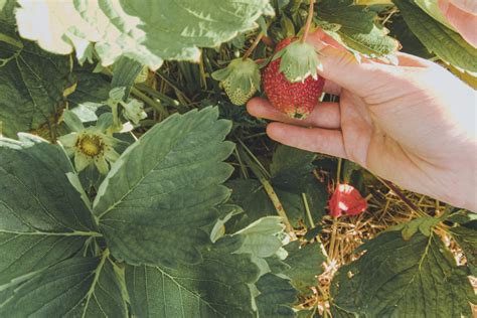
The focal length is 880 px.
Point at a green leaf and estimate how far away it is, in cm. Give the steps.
Pixel: (166, 190)
Endpoints: (124, 259), (216, 110)
Span in the image = sqrt((216 - 124)^2 + (259 - 110)^2) = 175 px
Actual span ≈ 7.7 cm
Distance from the camera = focal length * actual span / span in the image = 880 * 7.7 / 175 = 38.7 cm
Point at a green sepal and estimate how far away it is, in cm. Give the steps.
Pixel: (299, 61)
Endpoints: (275, 55), (321, 67)
Span in the image = sqrt((321 - 275)^2 + (67 - 55)^2) = 48 px
Actual span ≈ 2.3 cm
Distance from the camera = focal length * actual span / span in the image = 880 * 2.3 / 48 = 42.2 cm
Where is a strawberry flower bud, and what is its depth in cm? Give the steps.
Pixel: (90, 143)
Endpoints: (63, 115), (110, 163)
Span in the image = sqrt((110 - 63)^2 + (163 - 115)^2) = 67 px
Actual span ≈ 3.1 cm
Distance from the camera = focal length * actual span / span in the image = 880 * 3.1 / 67 = 40.7 cm
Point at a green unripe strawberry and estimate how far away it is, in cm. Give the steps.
Pixel: (240, 80)
Endpoints: (232, 103), (247, 58)
Span in the image = sqrt((247 - 232)^2 + (103 - 58)^2) = 47 px
Actual span ≈ 2.4 cm
Distance from the camera = focal length * actual span / span in the image = 880 * 2.4 / 47 = 44.9 cm
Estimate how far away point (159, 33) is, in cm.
33.1
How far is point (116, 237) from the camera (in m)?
0.388
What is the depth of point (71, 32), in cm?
32.1
